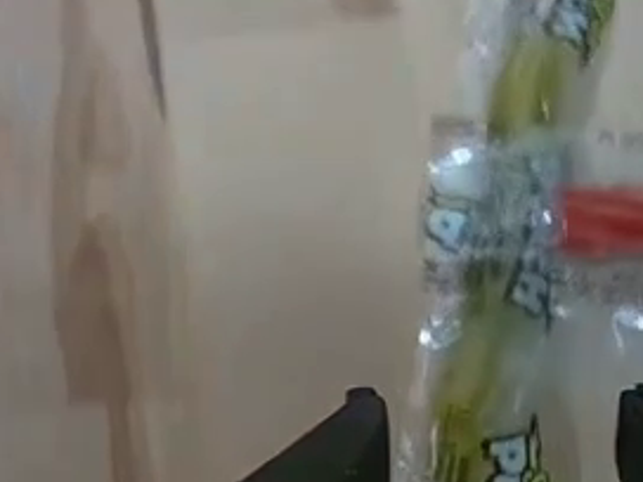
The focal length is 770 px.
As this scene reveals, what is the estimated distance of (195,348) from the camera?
14.0 cm

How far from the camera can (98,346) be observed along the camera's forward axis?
0.463 feet

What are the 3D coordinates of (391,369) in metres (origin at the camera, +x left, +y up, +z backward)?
(-0.013, -0.023, -0.136)

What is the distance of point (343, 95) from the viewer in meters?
0.143

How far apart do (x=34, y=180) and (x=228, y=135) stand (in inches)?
1.38

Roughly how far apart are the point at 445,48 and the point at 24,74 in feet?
0.249

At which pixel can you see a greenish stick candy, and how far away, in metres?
(497,305), 0.135 metres

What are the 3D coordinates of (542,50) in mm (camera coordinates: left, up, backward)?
(-41, 35, -140)

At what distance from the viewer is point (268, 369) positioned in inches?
5.43

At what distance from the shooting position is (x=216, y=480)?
136 mm

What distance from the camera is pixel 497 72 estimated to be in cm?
14.0

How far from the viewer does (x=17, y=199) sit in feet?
0.478

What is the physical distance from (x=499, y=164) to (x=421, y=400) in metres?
0.045

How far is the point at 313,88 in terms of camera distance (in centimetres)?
14.3

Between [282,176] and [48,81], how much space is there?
4.5cm
